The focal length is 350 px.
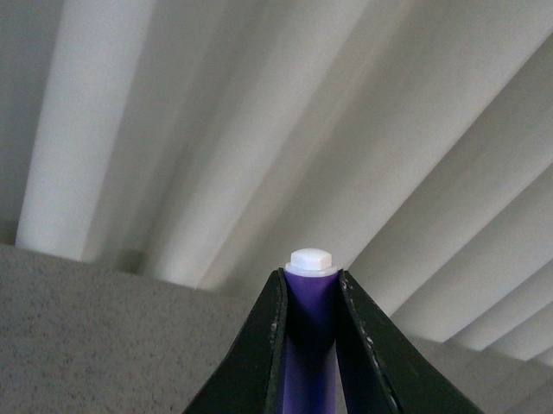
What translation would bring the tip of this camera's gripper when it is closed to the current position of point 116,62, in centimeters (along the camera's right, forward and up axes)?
(-13.4, 16.7, 13.9)

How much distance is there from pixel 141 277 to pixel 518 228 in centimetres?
52.0

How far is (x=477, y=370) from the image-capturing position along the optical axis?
649 mm

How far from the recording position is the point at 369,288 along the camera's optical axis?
0.527 m

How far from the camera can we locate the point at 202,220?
0.387m

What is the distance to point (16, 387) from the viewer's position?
0.863 ft

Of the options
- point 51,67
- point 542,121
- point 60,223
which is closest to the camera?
point 51,67

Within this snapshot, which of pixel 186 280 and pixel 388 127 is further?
pixel 186 280

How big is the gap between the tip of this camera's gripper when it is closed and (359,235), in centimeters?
33.5

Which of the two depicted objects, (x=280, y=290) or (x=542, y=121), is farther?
(x=542, y=121)

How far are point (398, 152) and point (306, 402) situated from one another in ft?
1.076

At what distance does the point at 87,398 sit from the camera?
28.0 centimetres

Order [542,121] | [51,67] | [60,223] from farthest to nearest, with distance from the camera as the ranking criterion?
1. [542,121]
2. [60,223]
3. [51,67]

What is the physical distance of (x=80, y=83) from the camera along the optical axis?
0.279 meters

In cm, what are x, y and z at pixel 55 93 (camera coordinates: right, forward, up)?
(-18.7, 28.9, 10.0)

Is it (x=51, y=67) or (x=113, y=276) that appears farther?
(x=113, y=276)

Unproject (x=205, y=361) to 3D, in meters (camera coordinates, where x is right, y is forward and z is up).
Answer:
(-0.075, 0.363, -0.159)

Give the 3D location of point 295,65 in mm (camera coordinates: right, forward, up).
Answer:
(16, 297, 127)

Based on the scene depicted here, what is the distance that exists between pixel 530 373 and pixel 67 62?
99.2cm

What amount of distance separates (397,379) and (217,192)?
1.061 ft

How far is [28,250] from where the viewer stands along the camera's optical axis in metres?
0.360

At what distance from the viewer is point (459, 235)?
46.9 cm

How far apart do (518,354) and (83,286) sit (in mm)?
824

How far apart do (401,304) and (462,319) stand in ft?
0.444

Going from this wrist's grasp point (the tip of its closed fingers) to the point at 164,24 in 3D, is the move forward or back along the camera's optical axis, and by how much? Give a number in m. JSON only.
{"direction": "forward", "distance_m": 0.164}

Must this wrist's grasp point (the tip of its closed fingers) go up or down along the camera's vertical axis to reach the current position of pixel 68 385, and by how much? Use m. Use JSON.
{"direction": "down", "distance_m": 0.121}

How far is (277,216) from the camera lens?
444mm
